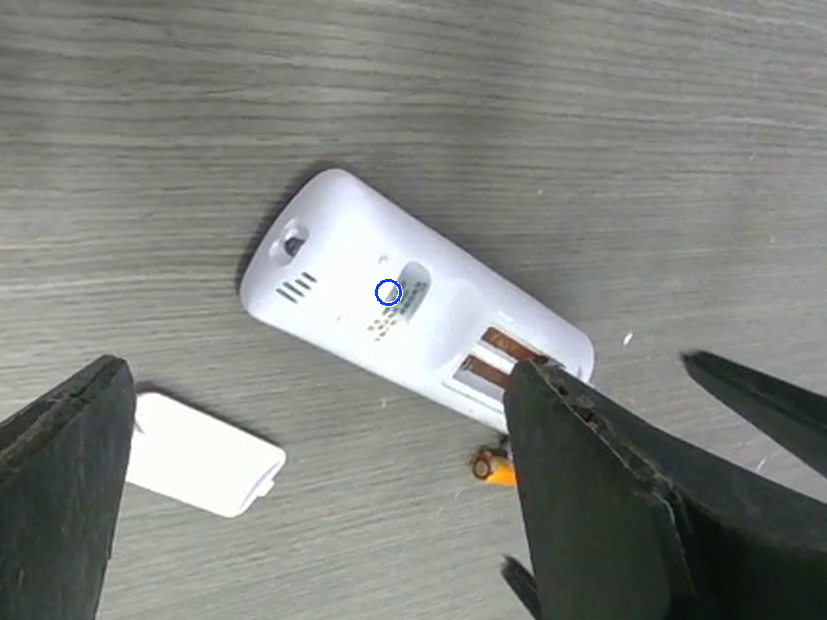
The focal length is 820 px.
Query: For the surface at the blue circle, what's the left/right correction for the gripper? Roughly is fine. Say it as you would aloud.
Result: fourteen millimetres right
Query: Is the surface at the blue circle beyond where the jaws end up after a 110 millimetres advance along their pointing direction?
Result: no
